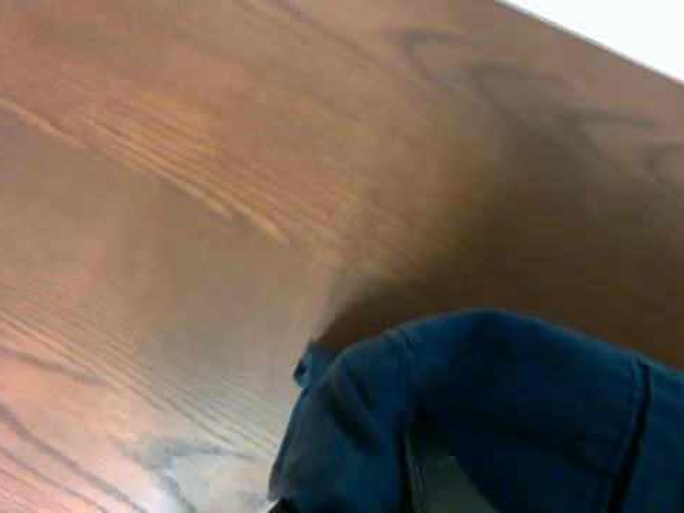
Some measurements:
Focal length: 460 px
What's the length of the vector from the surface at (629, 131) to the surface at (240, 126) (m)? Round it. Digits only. 0.40
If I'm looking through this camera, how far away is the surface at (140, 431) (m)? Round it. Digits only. 0.41
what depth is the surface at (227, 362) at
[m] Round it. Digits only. 0.42
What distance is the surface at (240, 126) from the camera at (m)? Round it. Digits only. 0.47
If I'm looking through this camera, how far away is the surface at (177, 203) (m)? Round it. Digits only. 0.45
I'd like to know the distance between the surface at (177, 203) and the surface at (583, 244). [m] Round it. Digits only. 0.40
